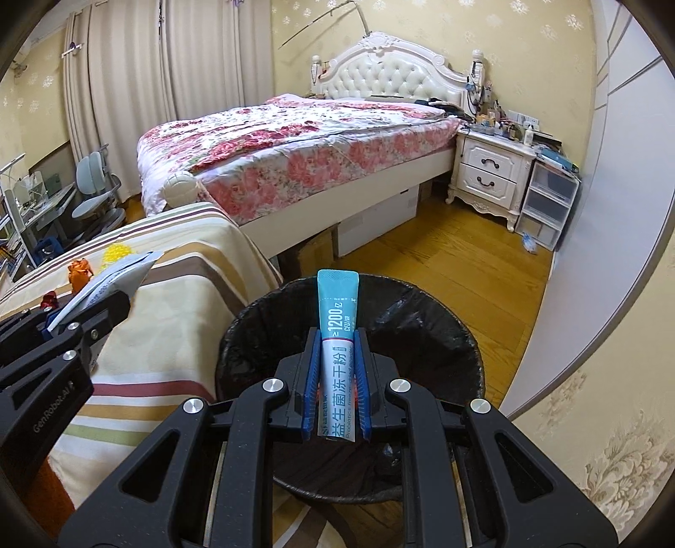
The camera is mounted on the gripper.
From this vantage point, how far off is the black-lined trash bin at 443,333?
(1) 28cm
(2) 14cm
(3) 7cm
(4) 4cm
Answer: 1
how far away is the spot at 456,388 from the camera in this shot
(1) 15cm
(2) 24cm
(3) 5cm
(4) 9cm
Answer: 2
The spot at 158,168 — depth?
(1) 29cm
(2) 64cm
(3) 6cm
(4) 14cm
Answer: 2
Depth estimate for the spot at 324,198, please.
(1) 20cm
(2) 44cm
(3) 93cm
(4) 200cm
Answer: 3
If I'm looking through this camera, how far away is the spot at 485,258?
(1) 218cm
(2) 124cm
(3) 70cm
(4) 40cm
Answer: 2
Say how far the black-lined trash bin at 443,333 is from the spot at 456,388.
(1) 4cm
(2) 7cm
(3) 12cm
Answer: 2
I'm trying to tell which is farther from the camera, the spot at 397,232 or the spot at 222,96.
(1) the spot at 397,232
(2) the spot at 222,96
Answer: 2
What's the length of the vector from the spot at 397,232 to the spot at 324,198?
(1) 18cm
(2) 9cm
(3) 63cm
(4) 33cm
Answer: 3
